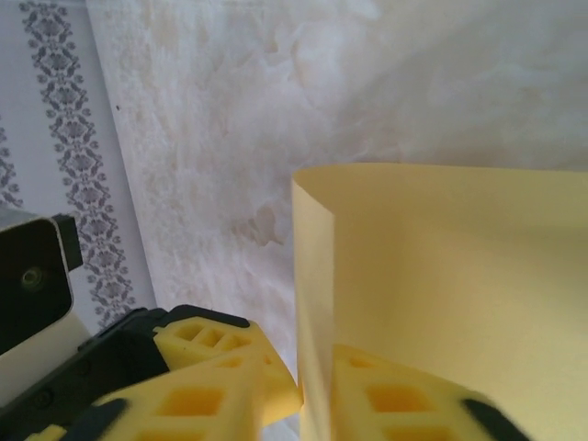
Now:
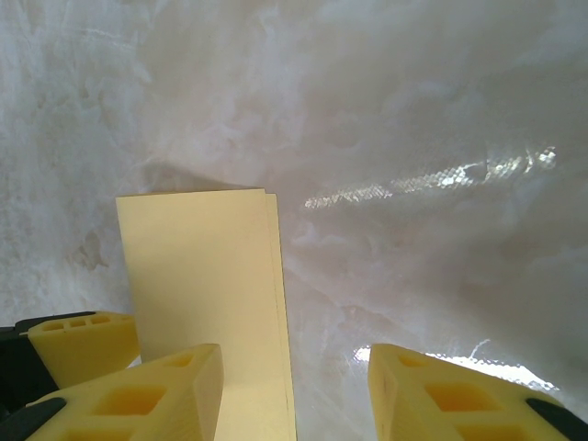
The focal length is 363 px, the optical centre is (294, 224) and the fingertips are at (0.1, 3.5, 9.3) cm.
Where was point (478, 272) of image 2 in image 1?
out of view
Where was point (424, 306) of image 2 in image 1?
out of view
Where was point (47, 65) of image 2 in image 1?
[228, 21]
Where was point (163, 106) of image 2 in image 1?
[393, 47]
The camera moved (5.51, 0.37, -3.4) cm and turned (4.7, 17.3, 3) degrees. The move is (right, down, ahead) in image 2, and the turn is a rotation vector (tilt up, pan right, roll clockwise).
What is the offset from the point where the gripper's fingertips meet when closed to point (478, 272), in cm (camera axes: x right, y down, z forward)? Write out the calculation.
Same point in image 1: out of view, so can't triangulate
Depth ≈ 10.0 cm
Right of the camera = (x - centre x) × depth / focal length = (478 - 294) × 10.0 / 363 = 5.1 cm
Down from the camera = (y - centre y) × depth / focal length = (272 - 224) × 10.0 / 363 = 1.3 cm
Offset = (right, down, depth) - fingertips = (5.1, 1.3, 10.0) - (0.1, 3.5, 9.3) = (5.0, -2.2, 0.7) cm
Would the fingertips close on that exact spot? no
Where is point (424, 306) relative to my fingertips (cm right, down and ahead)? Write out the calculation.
Same point in image 1: out of view, so can't triangulate
Depth ≈ 11.1 cm
Right of the camera = (x - centre x) × depth / focal length = (424 - 294) × 11.1 / 363 = 4.0 cm
Down from the camera = (y - centre y) × depth / focal length = (306 - 224) × 11.1 / 363 = 2.5 cm
Offset = (right, down, depth) - fingertips = (4.0, 2.5, 11.1) - (0.1, 3.5, 9.3) = (3.9, -1.0, 1.8) cm
Would the fingertips close on that exact spot? no
